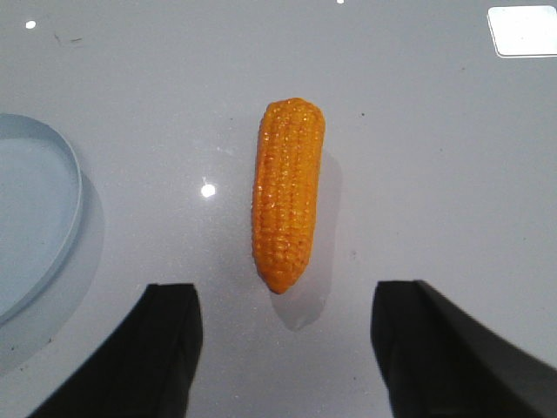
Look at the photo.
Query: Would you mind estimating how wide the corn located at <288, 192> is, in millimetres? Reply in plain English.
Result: Width-wise, the corn located at <288, 192> comes in at 42 mm.
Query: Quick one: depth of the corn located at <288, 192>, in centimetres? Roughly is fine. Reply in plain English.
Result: The depth of the corn located at <288, 192> is 26 cm.
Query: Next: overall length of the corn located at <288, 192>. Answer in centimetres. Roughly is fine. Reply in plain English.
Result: End to end, the corn located at <288, 192> spans about 13 cm.
